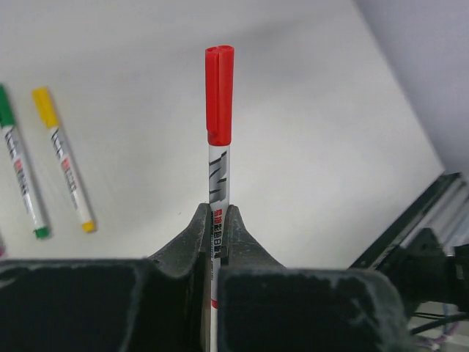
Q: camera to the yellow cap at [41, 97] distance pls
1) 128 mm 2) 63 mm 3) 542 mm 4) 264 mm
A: 4
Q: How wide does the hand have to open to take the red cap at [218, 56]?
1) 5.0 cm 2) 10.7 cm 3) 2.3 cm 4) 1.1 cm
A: 4
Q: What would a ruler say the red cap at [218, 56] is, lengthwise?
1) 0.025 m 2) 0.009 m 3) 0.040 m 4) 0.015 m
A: 3
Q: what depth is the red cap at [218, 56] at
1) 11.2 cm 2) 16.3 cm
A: 1
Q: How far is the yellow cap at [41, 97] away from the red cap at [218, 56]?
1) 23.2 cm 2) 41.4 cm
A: 1
